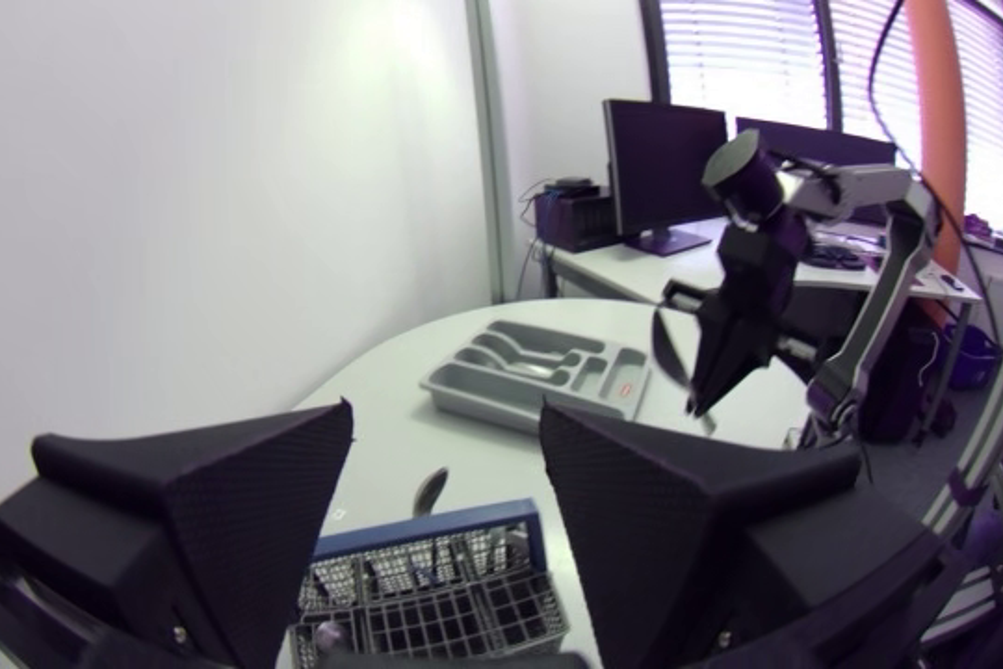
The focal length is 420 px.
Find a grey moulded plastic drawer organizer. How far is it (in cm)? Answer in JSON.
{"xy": [526, 365], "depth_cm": 82.8}
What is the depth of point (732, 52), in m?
1.714
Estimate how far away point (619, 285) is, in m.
1.186
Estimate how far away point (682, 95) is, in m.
1.943
